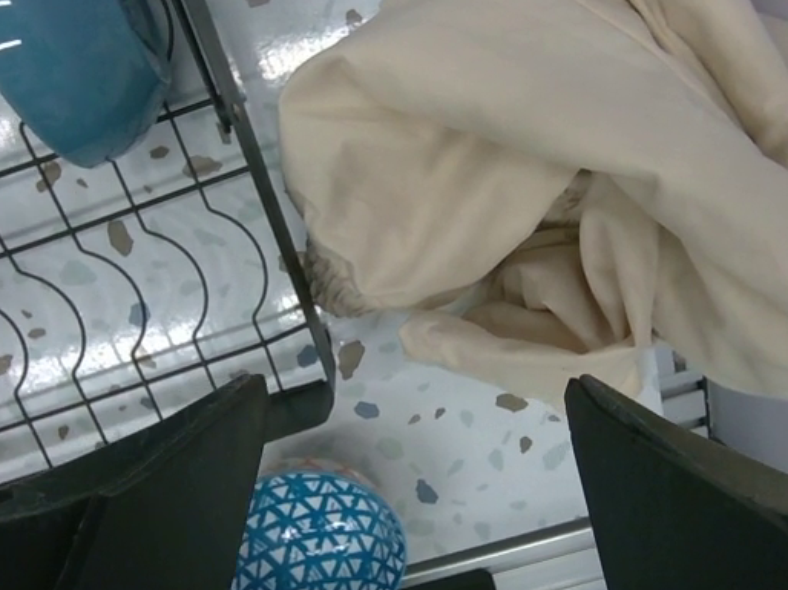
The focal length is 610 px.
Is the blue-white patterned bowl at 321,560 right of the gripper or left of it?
I'm going with left.
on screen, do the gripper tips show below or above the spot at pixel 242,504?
The gripper tips appear above the spot at pixel 242,504 in the image.
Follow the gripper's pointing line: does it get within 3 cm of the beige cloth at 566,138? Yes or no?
No.
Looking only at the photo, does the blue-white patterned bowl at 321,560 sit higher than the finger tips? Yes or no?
No.
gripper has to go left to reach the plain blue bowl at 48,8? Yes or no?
Yes.
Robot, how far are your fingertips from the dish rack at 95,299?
26.9 cm.
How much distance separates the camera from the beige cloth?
Estimated at 21.4 cm.
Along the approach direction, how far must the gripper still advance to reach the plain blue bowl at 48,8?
Around 12.5 cm to go.
